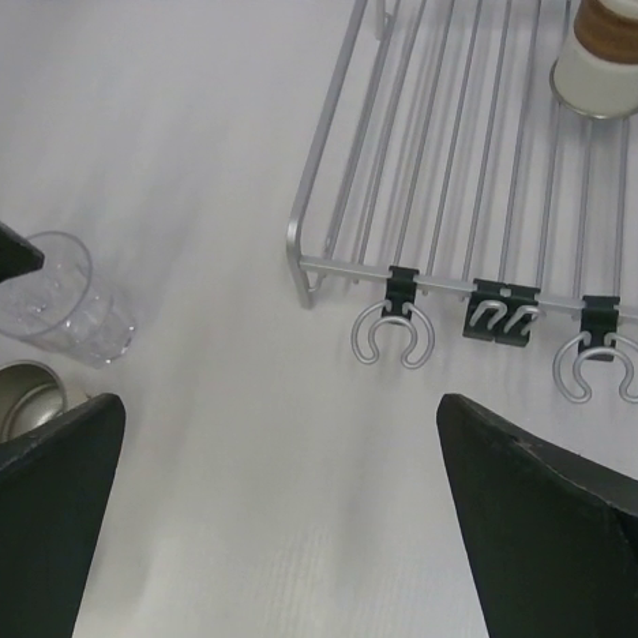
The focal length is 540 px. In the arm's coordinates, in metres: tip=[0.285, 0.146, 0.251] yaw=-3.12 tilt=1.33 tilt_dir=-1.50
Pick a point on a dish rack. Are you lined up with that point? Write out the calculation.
Dish rack: at (451, 180)
Where the gripper would land if lowered straight down: (350, 512)
Offset right in the picture ≈ 0.097 m
Offset up in the picture ≈ 0.259 m
Picture right, in the arm's axes = (cos(yaw), sin(yaw)) = (cos(-3.12), sin(-3.12)) = (-1.000, -0.022)
Picture up, in the arm's axes = (-sin(yaw), cos(yaw)) = (0.022, -1.000)
Move = offset right × picture right + offset up × picture up = 0.097 × (-1.000, -0.022) + 0.259 × (0.022, -1.000) = (-0.091, -0.261) m
Goal = tip + move = (0.285, 0.146) + (-0.091, -0.261) = (0.194, -0.115) m
Distance to move = √((-0.091)² + (-0.261)²) = 0.276 m
Lined up (within 0.02 m)? 0.276 ≥ 0.02, so no
